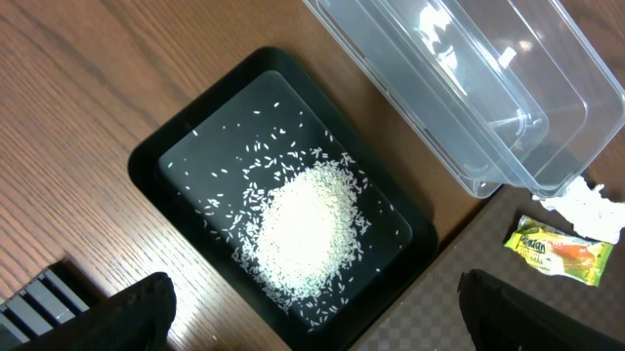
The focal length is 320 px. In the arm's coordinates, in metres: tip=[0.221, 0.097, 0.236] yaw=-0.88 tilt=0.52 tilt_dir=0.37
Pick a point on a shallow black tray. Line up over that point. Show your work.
Shallow black tray: at (268, 81)
Where the gripper would land: (271, 214)
Gap right in the image ≈ -0.006 m
Gap up in the image ≈ 0.141 m
Image right, in the arm's axes = (cos(yaw), sin(yaw)) = (cos(-0.88), sin(-0.88)) = (0.637, -0.771)
Image up, in the arm's axes = (-sin(yaw), cos(yaw)) = (0.771, 0.637)
Move = gap right × image right + gap up × image up = -0.006 × (0.637, -0.771) + 0.141 × (0.771, 0.637) = (0.105, 0.094) m
Goal = tip + move = (0.221, 0.097) + (0.105, 0.094) = (0.326, 0.191) m
Distance to move = √(0.105² + 0.094²) = 0.141 m
Lined up already (within 0.02 m)? 0.141 ≥ 0.02, so no
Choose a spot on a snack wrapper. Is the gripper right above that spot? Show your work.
Snack wrapper: at (562, 254)
Where the gripper would land: (271, 214)
Gap right in the image ≈ 0.348 m
Gap up in the image ≈ -0.048 m
Image right, in the arm's axes = (cos(yaw), sin(yaw)) = (cos(-0.88), sin(-0.88)) = (0.637, -0.771)
Image up, in the arm's axes = (-sin(yaw), cos(yaw)) = (0.771, 0.637)
Move = gap right × image right + gap up × image up = 0.348 × (0.637, -0.771) + (-0.048) × (0.771, 0.637) = (0.185, -0.299) m
Goal = tip + move = (0.221, 0.097) + (0.185, -0.299) = (0.406, -0.202) m
Distance to move = √(0.185² + (-0.299)²) = 0.352 m
Lined up (within 0.02 m)? 0.352 ≥ 0.02, so no
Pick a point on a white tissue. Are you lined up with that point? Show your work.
White tissue: at (596, 214)
Where the gripper would land: (271, 214)
Gap right in the image ≈ 0.390 m
Gap up in the image ≈ 0.001 m
Image right, in the arm's axes = (cos(yaw), sin(yaw)) = (cos(-0.88), sin(-0.88)) = (0.637, -0.771)
Image up, in the arm's axes = (-sin(yaw), cos(yaw)) = (0.771, 0.637)
Move = gap right × image right + gap up × image up = 0.390 × (0.637, -0.771) + 0.001 × (0.771, 0.637) = (0.249, -0.300) m
Goal = tip + move = (0.221, 0.097) + (0.249, -0.300) = (0.470, -0.203) m
Distance to move = √(0.249² + (-0.300)²) = 0.390 m
Lined up (within 0.02 m)? 0.390 ≥ 0.02, so no
